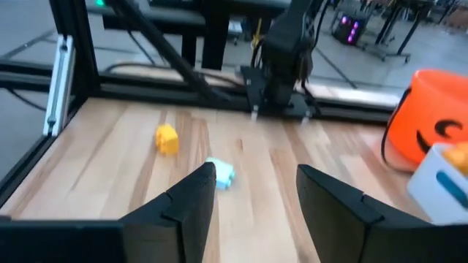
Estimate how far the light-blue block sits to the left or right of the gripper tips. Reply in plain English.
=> My estimate is 2.4 cm left.
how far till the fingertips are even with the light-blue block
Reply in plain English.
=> The light-blue block: 19.5 cm.
